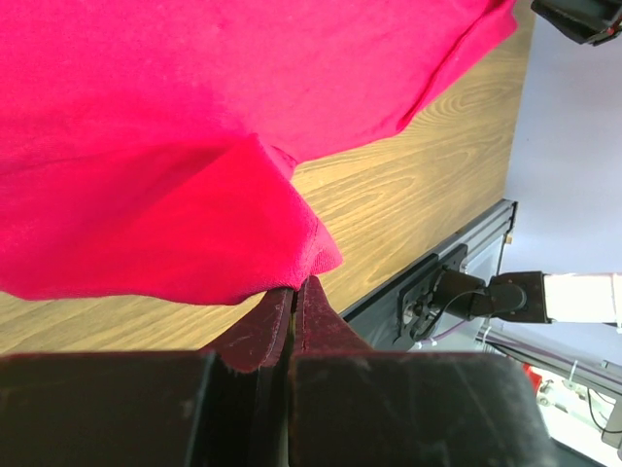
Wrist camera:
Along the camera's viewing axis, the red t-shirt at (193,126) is 22 centimetres out.
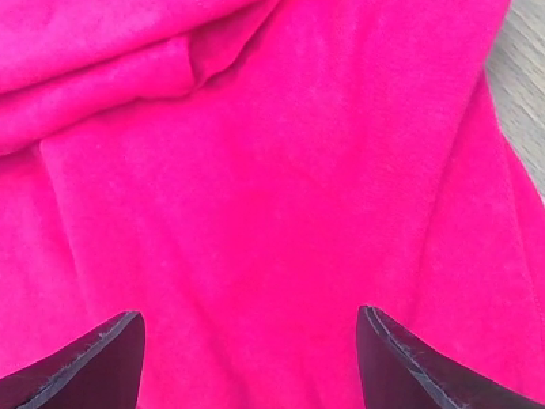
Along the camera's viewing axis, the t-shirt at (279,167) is 26 centimetres out.
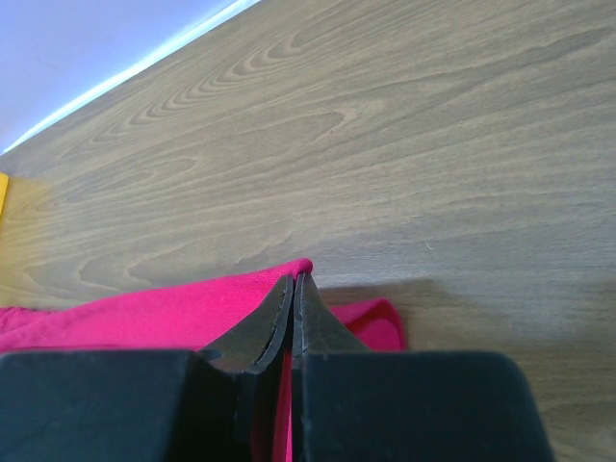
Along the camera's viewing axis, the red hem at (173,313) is 25 centimetres out.
